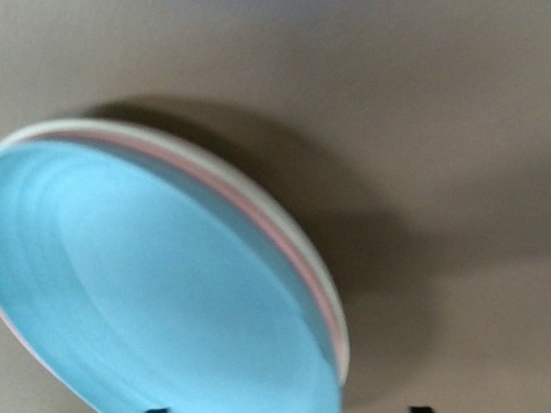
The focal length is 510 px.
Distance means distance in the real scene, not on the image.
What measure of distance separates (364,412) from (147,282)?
0.141m

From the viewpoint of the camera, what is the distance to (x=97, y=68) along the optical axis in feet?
0.713

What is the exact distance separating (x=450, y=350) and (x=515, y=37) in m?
0.144

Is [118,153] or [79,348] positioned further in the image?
[79,348]

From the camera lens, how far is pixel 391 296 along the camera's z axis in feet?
0.734

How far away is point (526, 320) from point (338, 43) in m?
0.137

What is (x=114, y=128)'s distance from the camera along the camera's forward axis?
0.191 meters

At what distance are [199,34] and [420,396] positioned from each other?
202 mm

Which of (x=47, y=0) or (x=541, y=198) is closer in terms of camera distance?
(x=541, y=198)

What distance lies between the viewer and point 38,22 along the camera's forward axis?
21.6 centimetres

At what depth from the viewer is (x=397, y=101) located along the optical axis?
0.574 feet

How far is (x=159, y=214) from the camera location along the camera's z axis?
0.737 feet

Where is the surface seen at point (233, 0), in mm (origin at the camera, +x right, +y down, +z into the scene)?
(-14, -70, 180)

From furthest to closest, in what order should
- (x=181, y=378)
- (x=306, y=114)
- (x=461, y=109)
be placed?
(x=181, y=378), (x=306, y=114), (x=461, y=109)

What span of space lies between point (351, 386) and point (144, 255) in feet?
0.429

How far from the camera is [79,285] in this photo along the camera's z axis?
0.279 metres

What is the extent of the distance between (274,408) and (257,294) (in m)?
0.073

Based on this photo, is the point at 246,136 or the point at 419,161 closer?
the point at 419,161

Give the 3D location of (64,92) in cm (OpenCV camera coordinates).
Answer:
(-9.1, -4.9, 23.2)

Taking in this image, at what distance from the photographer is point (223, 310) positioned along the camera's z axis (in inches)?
9.57

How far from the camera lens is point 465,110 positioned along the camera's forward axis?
0.548ft

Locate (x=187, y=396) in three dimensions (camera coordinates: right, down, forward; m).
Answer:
(-0.050, 0.110, 0.291)

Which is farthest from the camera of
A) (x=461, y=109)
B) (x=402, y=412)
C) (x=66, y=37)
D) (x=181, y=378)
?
(x=181, y=378)
